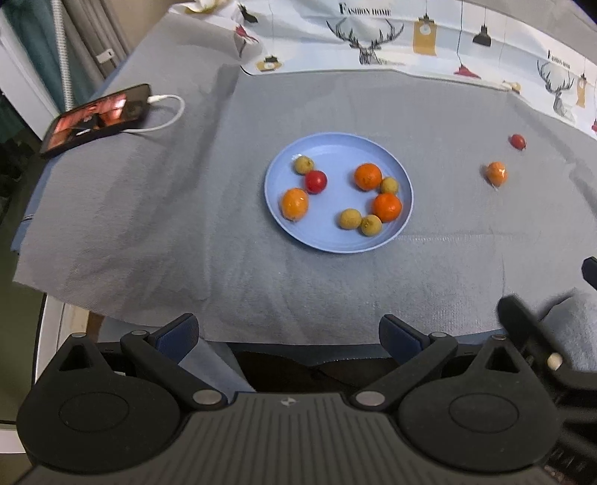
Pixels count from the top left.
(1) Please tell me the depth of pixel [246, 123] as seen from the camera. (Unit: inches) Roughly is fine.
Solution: 17
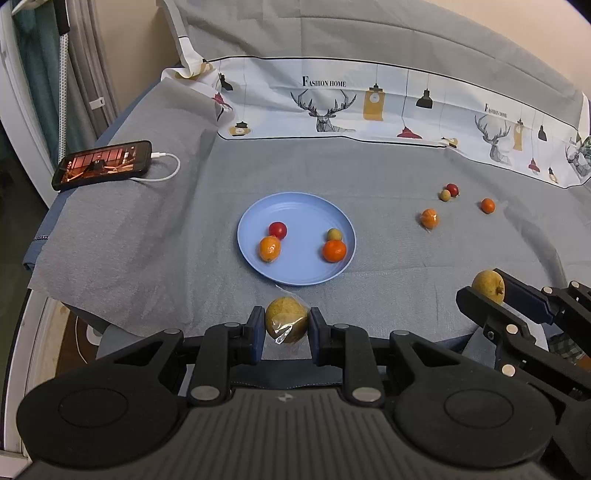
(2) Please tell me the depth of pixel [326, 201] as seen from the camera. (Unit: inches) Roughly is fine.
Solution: 20
